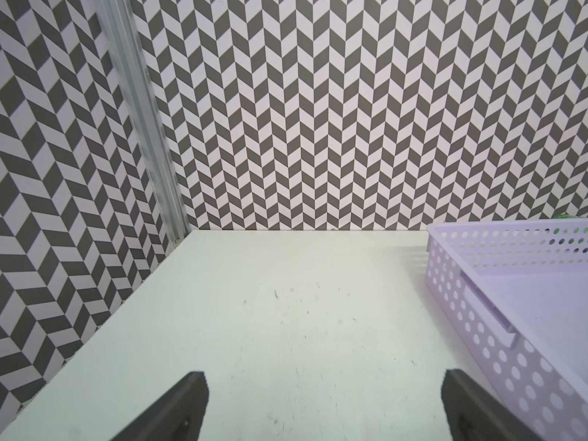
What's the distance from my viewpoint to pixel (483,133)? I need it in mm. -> I'd say 420 millimeters.
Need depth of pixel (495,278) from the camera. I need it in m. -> 0.335 meters or so.
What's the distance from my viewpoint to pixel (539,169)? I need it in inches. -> Looks like 17.1 inches.
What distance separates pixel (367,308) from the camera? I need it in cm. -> I'd say 30.1 centimeters.
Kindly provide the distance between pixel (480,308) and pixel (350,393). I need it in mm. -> I get 182 millimeters.
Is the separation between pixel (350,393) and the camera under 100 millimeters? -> No
